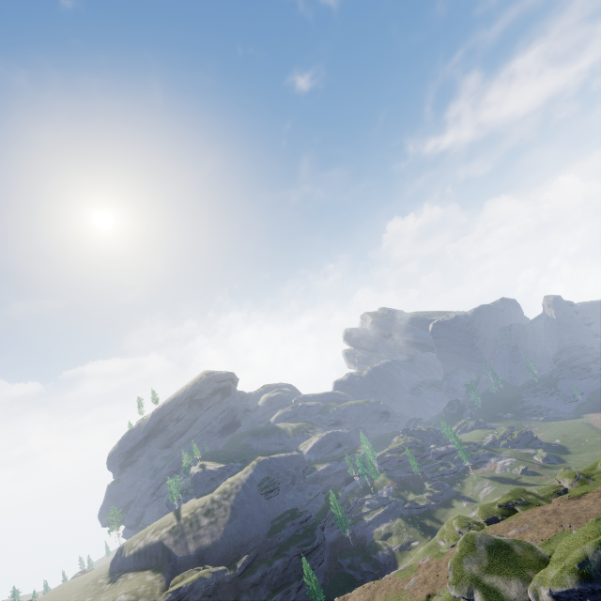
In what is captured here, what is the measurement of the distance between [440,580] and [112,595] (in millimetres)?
79554

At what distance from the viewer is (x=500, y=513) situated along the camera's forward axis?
46656 millimetres

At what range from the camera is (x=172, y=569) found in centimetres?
7744

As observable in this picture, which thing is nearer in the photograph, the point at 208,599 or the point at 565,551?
the point at 565,551

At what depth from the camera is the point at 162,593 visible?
233 ft

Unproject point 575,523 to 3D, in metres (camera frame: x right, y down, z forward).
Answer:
(35.88, 29.13, 39.25)

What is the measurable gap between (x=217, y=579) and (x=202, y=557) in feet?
35.1

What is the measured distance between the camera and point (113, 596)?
235ft

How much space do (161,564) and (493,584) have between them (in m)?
87.3

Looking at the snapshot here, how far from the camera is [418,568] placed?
141 feet

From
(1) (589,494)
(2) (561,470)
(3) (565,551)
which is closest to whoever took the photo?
(3) (565,551)

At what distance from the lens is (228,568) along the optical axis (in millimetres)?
75375

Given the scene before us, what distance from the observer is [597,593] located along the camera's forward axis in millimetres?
23062

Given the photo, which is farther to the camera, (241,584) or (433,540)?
(241,584)

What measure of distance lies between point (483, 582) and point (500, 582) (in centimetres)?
142

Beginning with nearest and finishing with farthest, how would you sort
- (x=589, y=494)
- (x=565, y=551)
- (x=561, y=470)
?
1. (x=565, y=551)
2. (x=589, y=494)
3. (x=561, y=470)

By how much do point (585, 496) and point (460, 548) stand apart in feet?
100

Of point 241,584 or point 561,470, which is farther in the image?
point 241,584

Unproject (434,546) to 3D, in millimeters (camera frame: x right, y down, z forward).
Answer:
(27999, 51381, 62875)

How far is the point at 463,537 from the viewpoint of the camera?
3219 centimetres

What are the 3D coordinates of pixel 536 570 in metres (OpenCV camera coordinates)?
(21.60, 24.69, 27.48)

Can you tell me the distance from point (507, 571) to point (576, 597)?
18.2 feet

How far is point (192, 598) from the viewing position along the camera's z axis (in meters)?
66.3
